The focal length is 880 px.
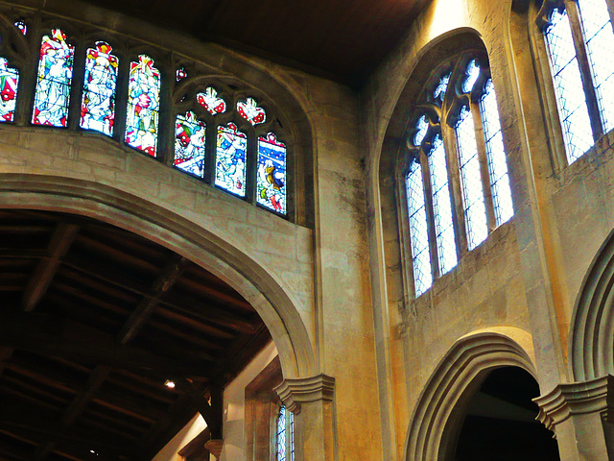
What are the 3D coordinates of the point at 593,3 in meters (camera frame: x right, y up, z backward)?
(2.34, 1.85, -7.14)

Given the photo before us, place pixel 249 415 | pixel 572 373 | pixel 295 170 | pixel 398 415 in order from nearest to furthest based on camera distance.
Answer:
pixel 572 373 → pixel 398 415 → pixel 295 170 → pixel 249 415

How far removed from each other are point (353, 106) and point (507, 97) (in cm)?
299

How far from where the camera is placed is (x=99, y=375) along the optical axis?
1395cm

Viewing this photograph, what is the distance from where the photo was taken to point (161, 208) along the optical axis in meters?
8.50

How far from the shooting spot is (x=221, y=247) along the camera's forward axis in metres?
8.68

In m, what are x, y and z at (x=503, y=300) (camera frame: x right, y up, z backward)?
(1.62, -0.58, -7.25)

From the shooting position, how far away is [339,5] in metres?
9.26

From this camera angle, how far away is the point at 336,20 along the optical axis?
31.0 ft

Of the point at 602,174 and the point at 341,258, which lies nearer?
the point at 602,174

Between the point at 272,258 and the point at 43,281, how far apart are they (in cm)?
420

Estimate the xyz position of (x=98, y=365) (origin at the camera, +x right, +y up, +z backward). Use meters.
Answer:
(-3.29, -2.13, -13.82)

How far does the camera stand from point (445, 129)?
877 centimetres

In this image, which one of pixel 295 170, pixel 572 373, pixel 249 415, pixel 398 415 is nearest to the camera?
pixel 572 373

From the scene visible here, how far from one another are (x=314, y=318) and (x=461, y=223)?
1765mm

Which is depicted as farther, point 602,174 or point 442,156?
point 442,156

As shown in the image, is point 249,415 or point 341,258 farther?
point 249,415

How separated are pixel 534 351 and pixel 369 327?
2.56m

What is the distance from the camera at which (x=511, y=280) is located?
23.5 feet

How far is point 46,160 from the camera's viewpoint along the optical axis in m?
8.18

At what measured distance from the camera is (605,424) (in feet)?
19.4

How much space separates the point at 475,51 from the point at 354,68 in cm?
192

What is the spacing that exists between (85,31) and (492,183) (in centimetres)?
458
